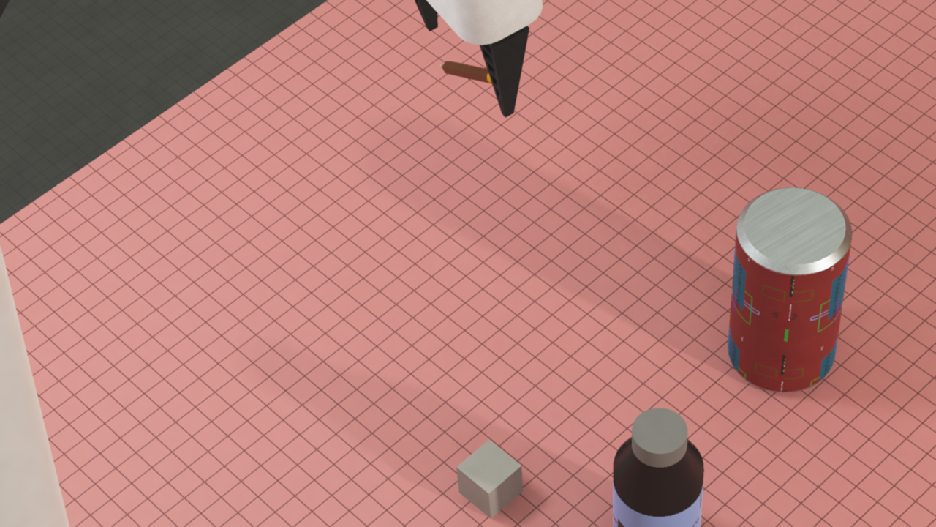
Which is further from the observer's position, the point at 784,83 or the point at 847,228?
the point at 784,83

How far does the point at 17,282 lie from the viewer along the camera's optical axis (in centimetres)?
133.5

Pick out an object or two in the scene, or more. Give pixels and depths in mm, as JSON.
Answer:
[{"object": "bottle", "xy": [657, 474], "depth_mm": 1099}, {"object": "pencil", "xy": [466, 71], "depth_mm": 1211}]

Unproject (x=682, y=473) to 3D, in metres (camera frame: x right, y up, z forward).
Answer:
(0.116, -0.114, 1.103)

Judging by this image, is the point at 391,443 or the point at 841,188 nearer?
the point at 391,443

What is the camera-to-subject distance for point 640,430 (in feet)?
3.596

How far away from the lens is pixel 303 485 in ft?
4.010

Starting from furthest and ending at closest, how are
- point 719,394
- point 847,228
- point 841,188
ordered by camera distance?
1. point 841,188
2. point 719,394
3. point 847,228

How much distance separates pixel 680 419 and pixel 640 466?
33mm

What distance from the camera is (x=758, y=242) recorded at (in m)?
1.165

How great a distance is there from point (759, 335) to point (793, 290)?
2.03 inches

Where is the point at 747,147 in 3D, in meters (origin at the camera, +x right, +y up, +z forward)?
(0.189, 0.078, 1.377)

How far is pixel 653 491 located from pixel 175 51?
4.885 feet

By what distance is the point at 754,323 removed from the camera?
1.203 metres

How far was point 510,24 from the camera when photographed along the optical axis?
1.103 meters

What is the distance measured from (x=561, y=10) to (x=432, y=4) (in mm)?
359

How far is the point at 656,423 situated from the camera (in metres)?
1.098

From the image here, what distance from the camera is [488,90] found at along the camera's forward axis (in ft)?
4.672
